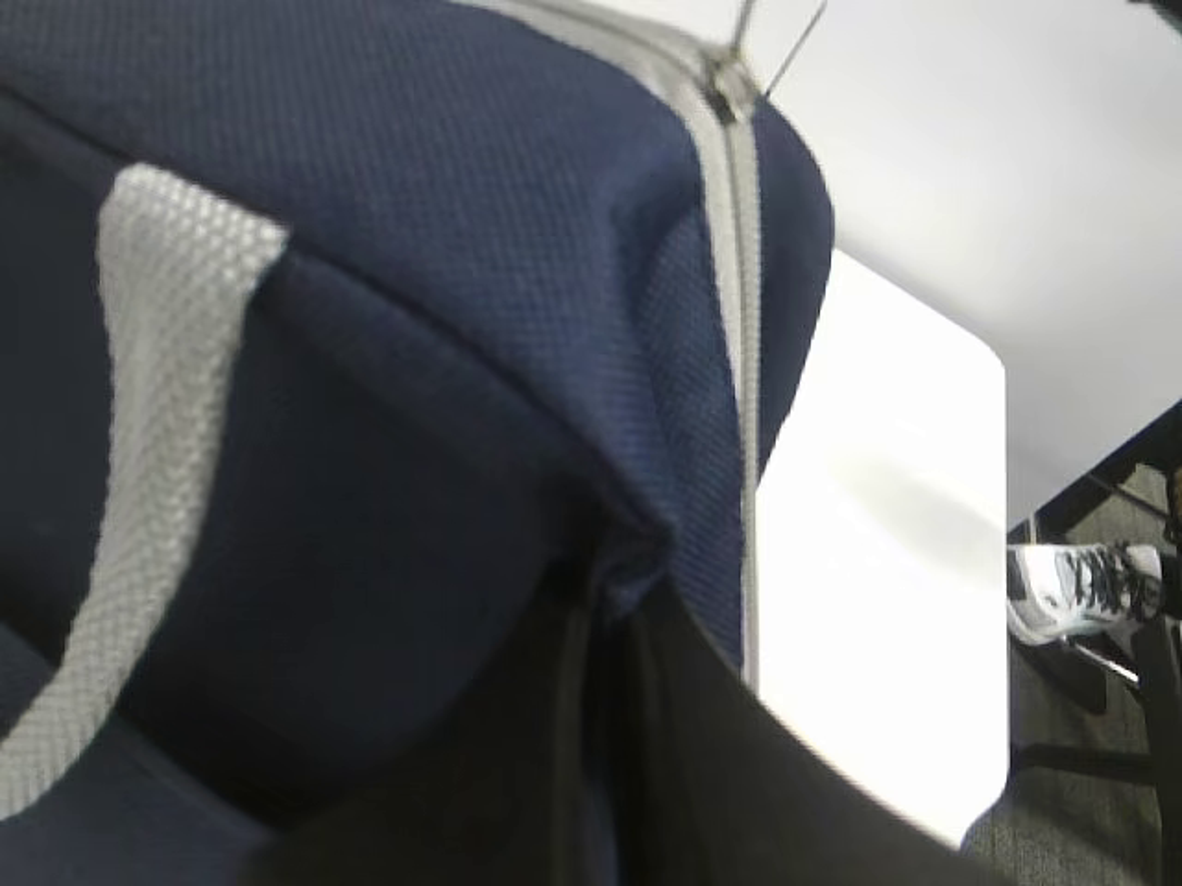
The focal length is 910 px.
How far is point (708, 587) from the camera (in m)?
0.120
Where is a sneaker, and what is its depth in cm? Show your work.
Position in the image: (1068, 589)
Edges: (1084, 545), (1084, 634)
Apparent span = 634 − 545 = 89 px
Physical span ≈ 9.8 cm
Distance from the camera = focal length × physical span / apparent span = 910 × 9.8 / 89 = 100.2 cm
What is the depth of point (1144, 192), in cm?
63.0
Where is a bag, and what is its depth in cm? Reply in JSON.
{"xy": [436, 351], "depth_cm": 9.7}
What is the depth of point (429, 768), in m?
0.070
